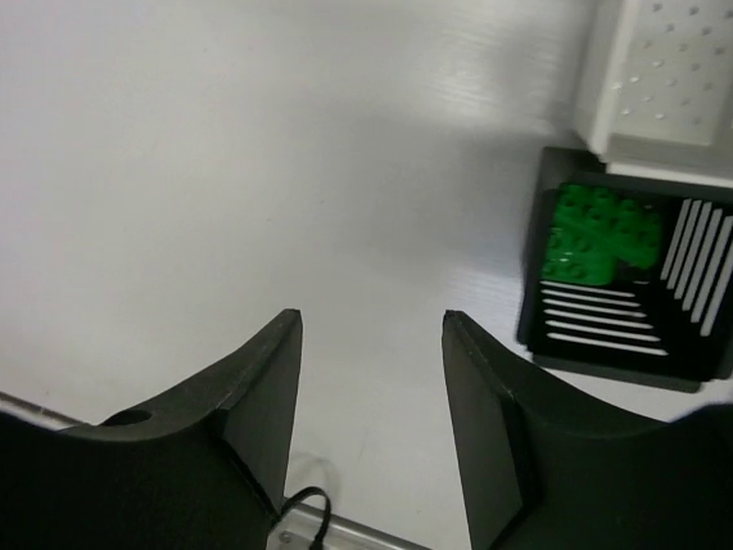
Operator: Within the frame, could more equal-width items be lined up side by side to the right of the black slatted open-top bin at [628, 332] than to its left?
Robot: No
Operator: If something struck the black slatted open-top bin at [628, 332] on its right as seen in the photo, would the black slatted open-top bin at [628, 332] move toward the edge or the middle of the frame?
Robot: The middle
